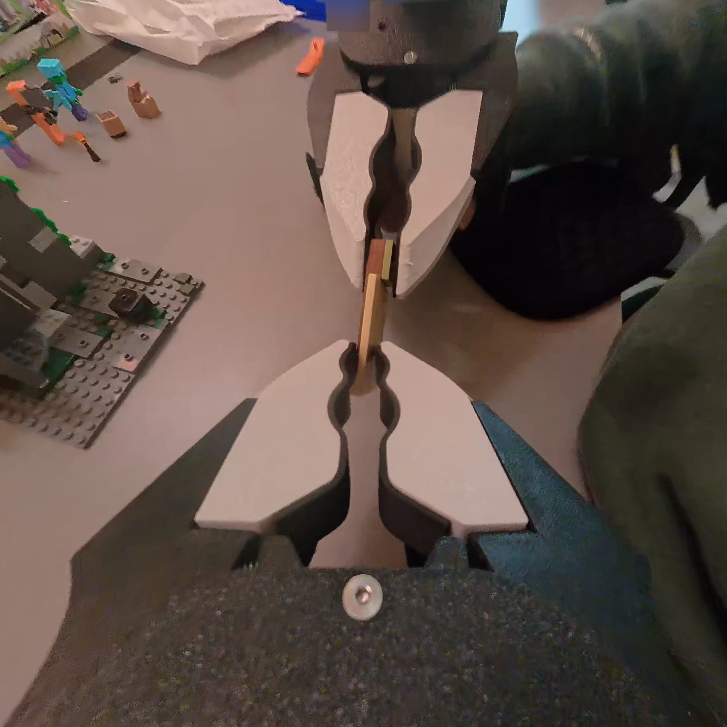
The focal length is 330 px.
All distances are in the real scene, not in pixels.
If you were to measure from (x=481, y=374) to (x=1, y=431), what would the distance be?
0.29m

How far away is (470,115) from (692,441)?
0.17 meters

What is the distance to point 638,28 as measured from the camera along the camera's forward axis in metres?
0.22

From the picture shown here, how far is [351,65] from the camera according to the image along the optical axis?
0.15m

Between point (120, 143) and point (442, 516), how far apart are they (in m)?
0.44

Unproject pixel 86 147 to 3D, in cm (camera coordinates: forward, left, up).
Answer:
(30.3, 24.8, 19.2)

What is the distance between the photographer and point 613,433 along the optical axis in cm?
16.4

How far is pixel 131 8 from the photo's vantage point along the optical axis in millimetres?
417

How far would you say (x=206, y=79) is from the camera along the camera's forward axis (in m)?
0.39

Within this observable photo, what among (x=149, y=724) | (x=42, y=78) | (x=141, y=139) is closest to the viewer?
(x=149, y=724)

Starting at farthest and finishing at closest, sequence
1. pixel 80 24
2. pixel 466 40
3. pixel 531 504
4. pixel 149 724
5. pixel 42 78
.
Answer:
pixel 80 24
pixel 42 78
pixel 466 40
pixel 531 504
pixel 149 724

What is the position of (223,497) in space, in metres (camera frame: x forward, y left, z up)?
(0.067, 0.028, -0.027)

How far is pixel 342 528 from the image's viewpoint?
6.76 inches

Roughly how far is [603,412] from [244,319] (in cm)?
22.4

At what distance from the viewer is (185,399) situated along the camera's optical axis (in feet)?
0.67

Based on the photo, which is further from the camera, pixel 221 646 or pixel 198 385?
pixel 198 385

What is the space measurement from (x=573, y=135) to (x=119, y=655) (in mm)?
341

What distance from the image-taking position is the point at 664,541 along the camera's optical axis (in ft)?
0.47

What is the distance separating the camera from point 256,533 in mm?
61

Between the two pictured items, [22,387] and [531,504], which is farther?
[22,387]

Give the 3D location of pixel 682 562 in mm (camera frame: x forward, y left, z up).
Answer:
(136, -134, -85)

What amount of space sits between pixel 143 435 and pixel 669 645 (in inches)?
10.59
